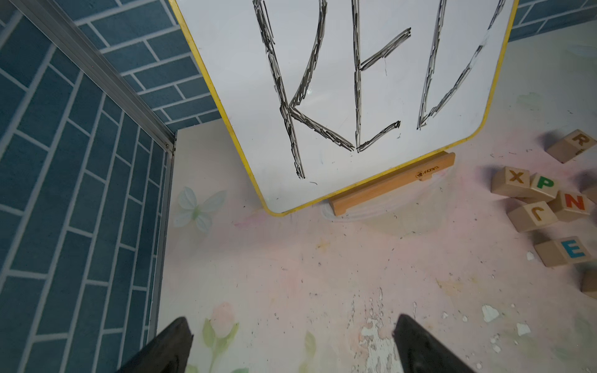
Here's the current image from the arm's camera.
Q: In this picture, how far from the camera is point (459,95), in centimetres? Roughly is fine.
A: It's about 28 centimetres away.
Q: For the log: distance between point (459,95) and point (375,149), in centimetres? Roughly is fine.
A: Around 12 centimetres, point to point.
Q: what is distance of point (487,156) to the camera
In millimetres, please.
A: 358 millimetres.
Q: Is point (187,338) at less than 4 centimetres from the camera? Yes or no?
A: no
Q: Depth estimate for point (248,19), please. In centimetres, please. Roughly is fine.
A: 19 centimetres or so.
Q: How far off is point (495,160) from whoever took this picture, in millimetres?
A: The camera is 354 millimetres from point (495,160).
